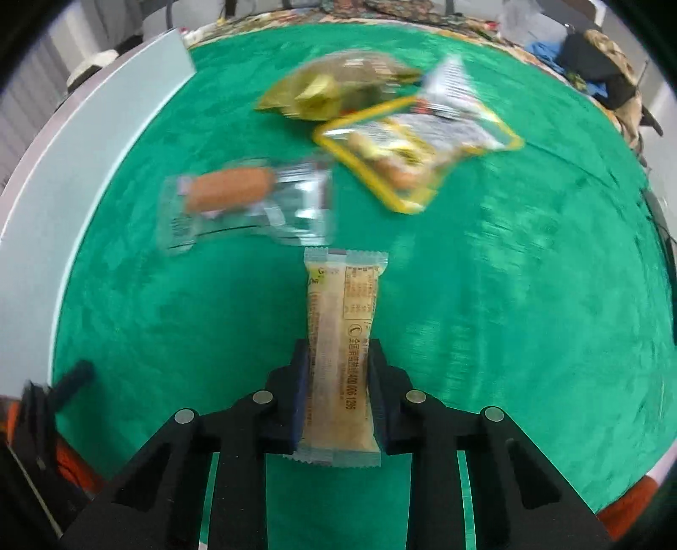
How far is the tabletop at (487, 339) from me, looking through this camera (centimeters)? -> About 13cm from the camera.
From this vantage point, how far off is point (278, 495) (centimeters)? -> It's 11cm away.
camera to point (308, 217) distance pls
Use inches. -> It's about 6in away.
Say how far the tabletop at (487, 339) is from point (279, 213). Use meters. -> Straight line: 0.14m.
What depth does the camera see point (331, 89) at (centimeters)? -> Around 14cm.
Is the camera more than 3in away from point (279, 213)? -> Yes.
